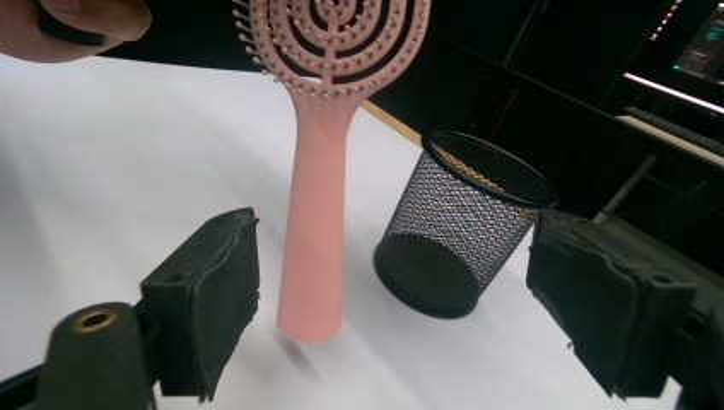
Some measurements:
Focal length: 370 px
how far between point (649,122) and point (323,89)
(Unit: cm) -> 145.5
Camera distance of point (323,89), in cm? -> 14.6
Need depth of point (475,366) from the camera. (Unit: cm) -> 22.3
